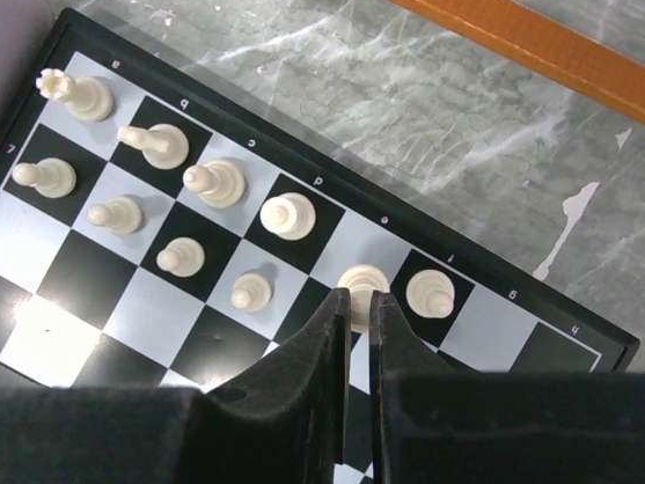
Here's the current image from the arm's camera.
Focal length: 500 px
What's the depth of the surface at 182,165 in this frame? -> Roughly 0.215 meters.
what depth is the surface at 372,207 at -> Roughly 0.210 meters.
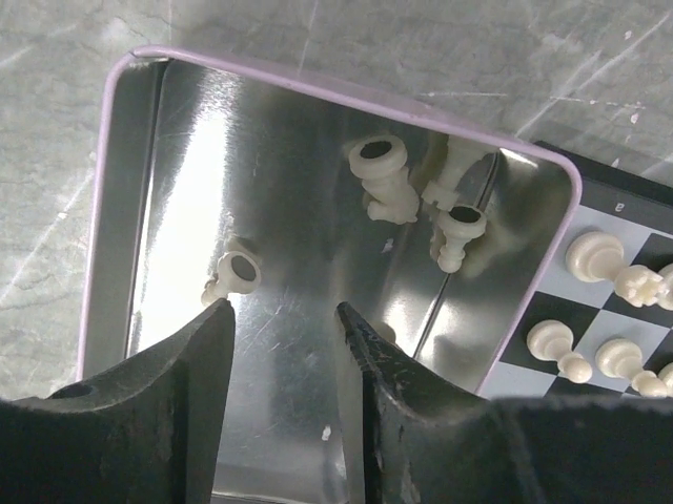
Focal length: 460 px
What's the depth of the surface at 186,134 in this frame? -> Roughly 0.143 meters.
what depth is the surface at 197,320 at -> Roughly 0.119 meters.
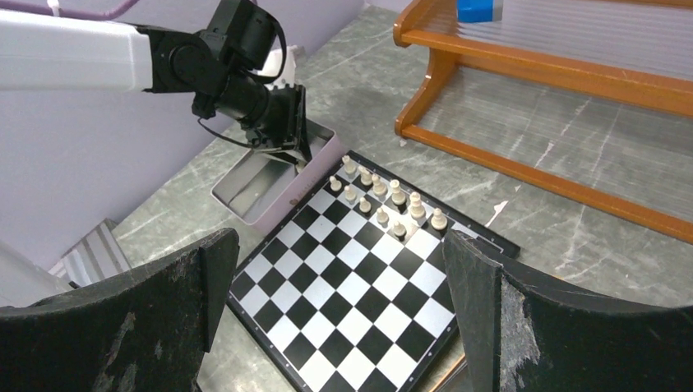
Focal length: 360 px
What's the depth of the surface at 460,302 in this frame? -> Roughly 0.125 meters.
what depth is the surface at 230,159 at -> Roughly 0.653 meters.
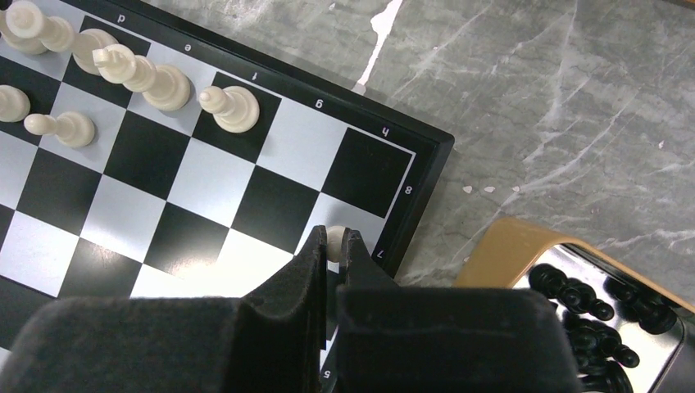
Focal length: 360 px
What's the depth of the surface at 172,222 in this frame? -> Roughly 0.162 meters.
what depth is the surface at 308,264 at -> Roughly 0.100 meters.
